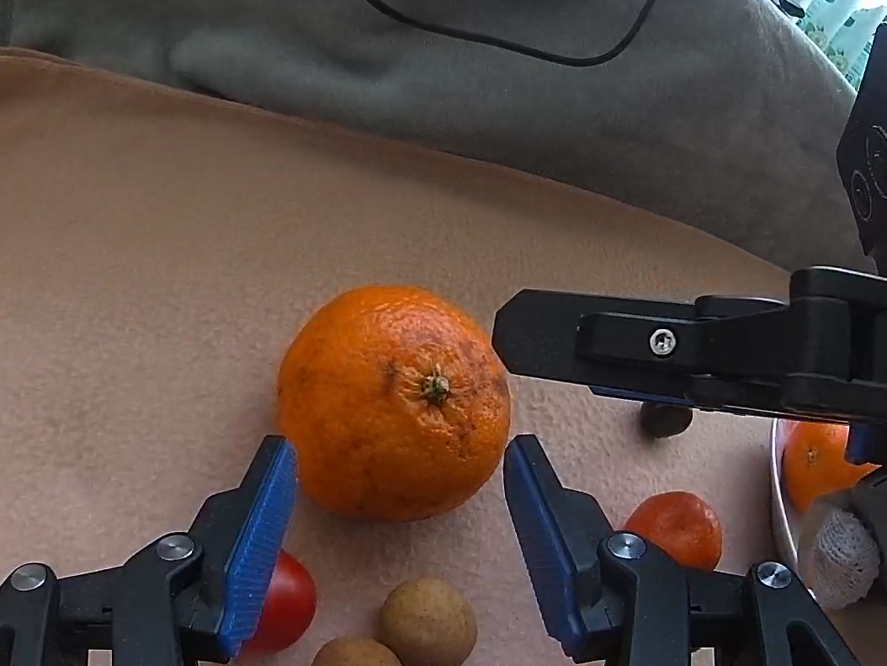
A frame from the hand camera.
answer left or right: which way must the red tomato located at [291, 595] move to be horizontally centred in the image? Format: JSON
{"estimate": "right"}
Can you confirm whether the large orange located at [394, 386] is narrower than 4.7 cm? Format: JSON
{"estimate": false}
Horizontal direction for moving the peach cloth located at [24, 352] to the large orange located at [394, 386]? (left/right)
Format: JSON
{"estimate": "right"}
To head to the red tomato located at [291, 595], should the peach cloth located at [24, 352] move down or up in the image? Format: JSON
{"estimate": "down"}
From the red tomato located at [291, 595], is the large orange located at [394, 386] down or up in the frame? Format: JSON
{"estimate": "up"}
